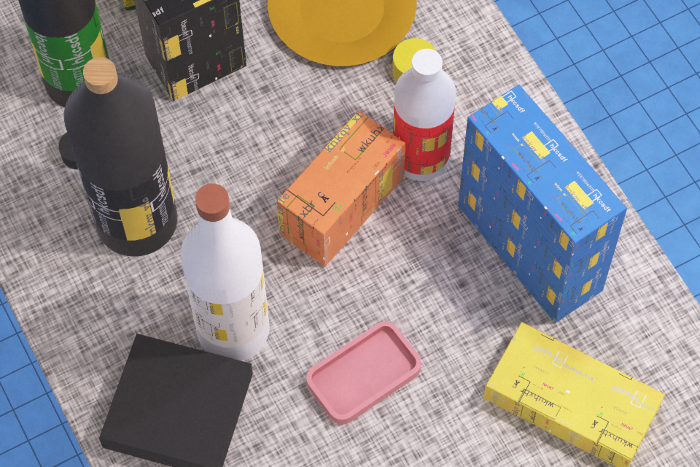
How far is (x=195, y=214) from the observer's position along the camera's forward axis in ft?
6.49

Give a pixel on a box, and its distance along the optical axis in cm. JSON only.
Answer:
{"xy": [573, 396], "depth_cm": 184.8}

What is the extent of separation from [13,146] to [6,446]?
0.72m

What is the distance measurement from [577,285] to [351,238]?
0.25 m

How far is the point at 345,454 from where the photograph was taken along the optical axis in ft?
6.11

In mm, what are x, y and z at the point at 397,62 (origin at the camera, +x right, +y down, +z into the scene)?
(52, -187, 2021)

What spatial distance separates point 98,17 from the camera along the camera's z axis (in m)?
1.93

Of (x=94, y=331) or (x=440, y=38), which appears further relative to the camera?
(x=440, y=38)

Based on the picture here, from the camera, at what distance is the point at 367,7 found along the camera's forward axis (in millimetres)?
2084

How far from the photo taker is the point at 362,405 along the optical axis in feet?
6.13

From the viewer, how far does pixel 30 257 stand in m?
1.96

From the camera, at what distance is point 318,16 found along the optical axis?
2080 millimetres

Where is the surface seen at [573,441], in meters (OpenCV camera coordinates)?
(0.224, 0.208, 1.856)

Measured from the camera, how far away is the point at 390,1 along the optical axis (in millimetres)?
2084

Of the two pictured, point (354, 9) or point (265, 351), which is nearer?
point (265, 351)

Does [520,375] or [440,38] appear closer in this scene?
[520,375]

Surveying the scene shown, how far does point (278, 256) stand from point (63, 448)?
778 millimetres

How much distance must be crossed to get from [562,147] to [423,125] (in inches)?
6.46
